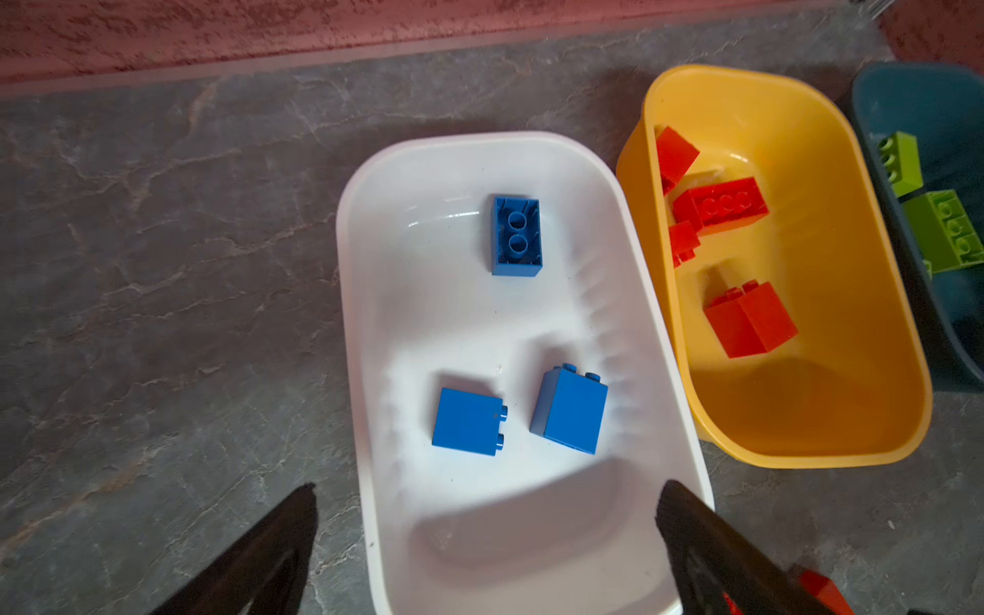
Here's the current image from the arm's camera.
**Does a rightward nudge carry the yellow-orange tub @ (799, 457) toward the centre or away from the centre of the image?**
away from the centre

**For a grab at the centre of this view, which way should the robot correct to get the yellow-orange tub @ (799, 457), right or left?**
right

